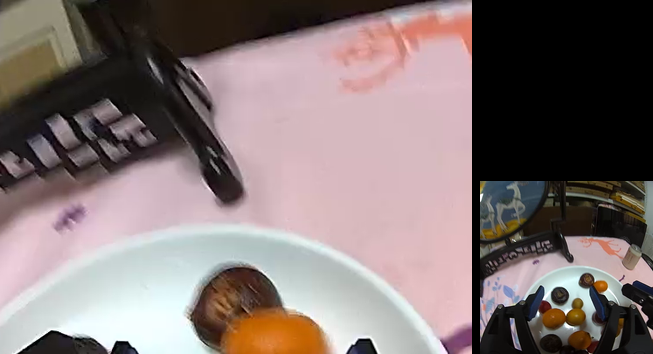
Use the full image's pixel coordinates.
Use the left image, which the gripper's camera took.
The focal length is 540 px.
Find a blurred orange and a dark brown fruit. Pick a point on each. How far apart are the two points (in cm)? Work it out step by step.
Blurred orange: at (277, 348), depth ≈ 19.4 cm
Dark brown fruit: at (234, 300), depth ≈ 22.8 cm
Gap across the image ≈ 2.1 cm
Depth gap = 22.8 - 19.4 = 3.4 cm
Total distance = √(gap across the image² + depth gap²) = √(2.1² + 3.4²) = 4.0 cm
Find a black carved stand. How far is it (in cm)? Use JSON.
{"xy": [46, 147], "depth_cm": 36.2}
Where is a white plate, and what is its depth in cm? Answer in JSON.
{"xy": [168, 252], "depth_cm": 26.4}
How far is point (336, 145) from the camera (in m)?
0.325
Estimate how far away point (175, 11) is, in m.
1.016
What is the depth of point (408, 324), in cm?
18.5
